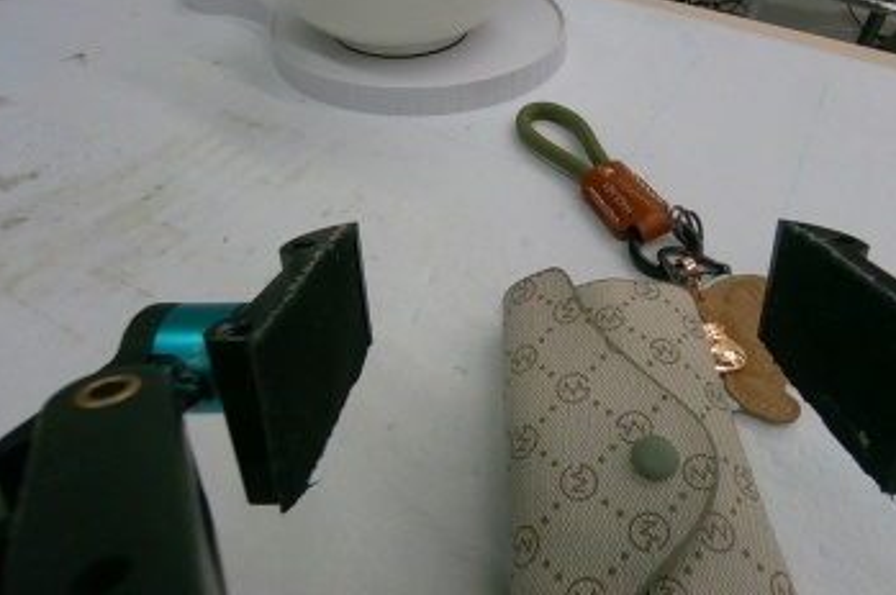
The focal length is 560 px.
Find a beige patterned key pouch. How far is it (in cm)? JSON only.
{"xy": [635, 506], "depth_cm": 11.6}
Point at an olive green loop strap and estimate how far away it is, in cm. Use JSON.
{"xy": [550, 114], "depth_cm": 26.9}
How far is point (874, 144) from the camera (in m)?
0.268
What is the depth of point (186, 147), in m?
0.248
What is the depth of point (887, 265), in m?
0.209
